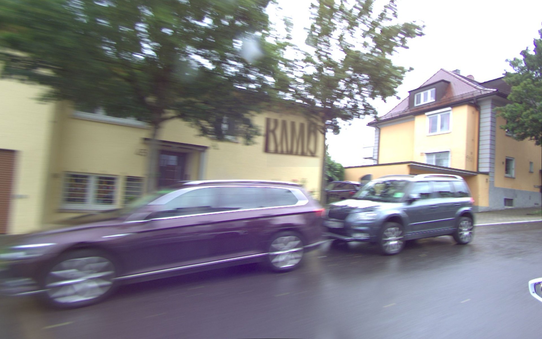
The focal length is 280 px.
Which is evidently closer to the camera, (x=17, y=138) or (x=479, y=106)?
(x=17, y=138)

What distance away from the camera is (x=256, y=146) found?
40.5 feet

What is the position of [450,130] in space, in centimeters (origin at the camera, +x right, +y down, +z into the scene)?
(1265, -277, 1977)

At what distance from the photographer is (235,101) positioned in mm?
7744

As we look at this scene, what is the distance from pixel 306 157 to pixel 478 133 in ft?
45.0

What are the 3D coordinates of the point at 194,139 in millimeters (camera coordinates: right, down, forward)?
(-3139, -1234, 11063)

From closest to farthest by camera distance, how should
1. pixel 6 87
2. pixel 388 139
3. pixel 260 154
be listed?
1. pixel 6 87
2. pixel 260 154
3. pixel 388 139

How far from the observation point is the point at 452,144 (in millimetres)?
19563

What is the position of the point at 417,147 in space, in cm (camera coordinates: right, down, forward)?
(1148, -185, 2202)

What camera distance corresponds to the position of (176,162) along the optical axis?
1081cm

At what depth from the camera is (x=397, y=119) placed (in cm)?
2526

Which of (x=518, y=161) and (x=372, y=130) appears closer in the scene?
(x=518, y=161)

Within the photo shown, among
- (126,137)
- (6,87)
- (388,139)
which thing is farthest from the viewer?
(388,139)

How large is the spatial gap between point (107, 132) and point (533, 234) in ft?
45.3

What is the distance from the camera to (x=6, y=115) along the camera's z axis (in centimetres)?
776

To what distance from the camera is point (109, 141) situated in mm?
9731

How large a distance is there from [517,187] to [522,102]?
695 cm

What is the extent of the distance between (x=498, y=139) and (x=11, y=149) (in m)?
25.7

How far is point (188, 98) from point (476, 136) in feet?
64.9

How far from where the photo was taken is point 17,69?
16.3ft

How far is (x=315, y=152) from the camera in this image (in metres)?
13.8

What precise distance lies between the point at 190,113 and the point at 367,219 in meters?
4.67

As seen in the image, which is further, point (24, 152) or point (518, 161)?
point (518, 161)
